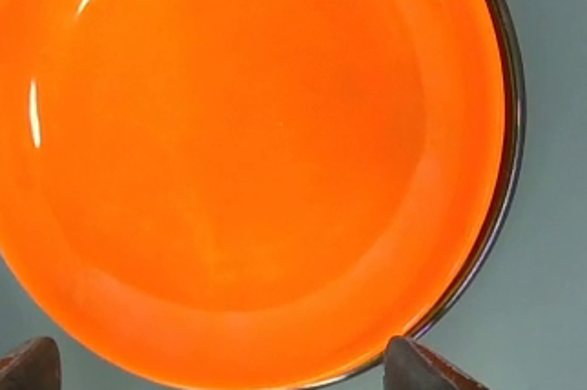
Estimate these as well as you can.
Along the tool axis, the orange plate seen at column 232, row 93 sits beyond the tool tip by 3.5 inches.
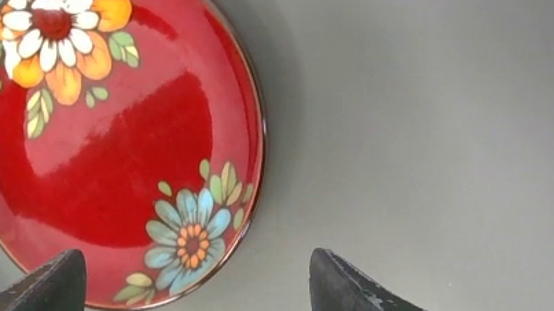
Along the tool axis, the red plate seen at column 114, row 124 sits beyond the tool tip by 3.9 inches.
